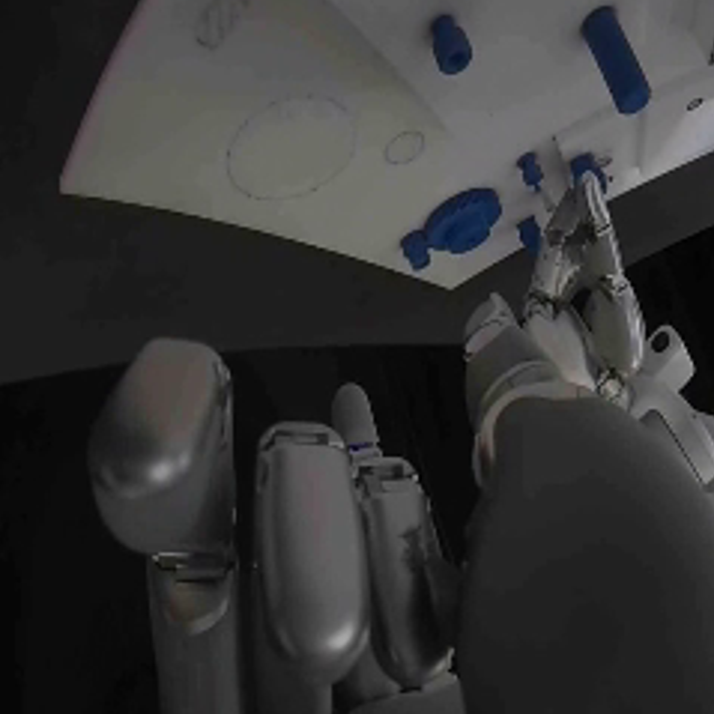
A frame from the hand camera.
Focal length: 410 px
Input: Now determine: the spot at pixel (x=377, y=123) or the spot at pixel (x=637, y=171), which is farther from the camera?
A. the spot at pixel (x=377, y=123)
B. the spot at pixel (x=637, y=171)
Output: B.
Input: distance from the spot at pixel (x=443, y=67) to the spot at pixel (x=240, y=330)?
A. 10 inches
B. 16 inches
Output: A.
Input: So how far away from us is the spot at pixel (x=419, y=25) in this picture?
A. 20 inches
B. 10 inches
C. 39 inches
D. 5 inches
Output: D.
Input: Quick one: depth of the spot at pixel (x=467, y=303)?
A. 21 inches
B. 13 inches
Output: A.
